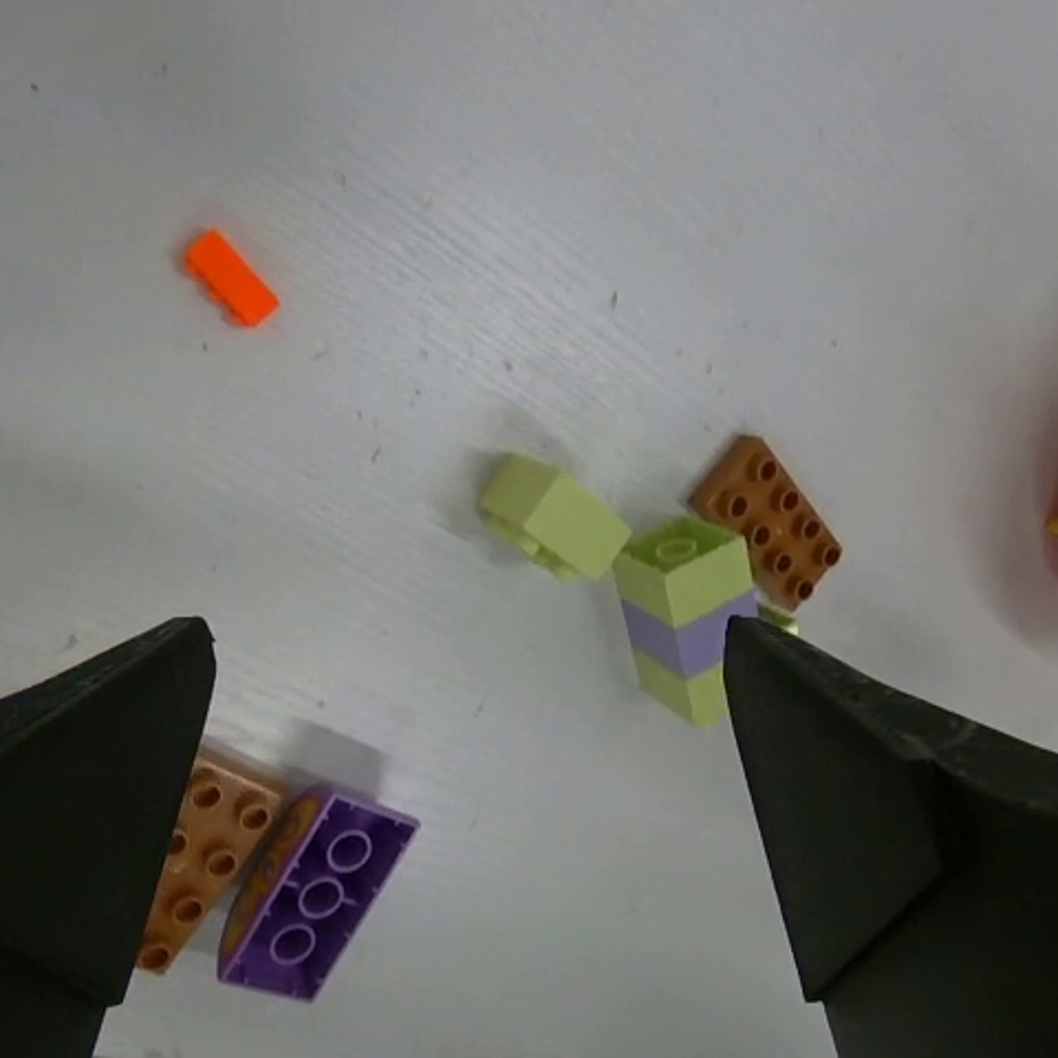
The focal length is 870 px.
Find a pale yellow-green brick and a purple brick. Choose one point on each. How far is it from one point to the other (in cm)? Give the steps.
Pale yellow-green brick: at (556, 514), depth ≈ 23.9 cm
Purple brick: at (314, 893), depth ≈ 25.4 cm
Difference across the image ≈ 13.2 cm
Depth difference = 25.4 − 23.9 = 1.5 cm
Total distance = √(difference across the image² + depth difference²) = √(13.2² + 1.5²) = 13.3 cm
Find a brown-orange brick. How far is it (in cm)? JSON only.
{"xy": [768, 519], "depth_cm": 30.0}
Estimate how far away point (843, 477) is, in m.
0.323
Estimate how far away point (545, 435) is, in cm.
26.6
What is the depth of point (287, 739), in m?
0.256
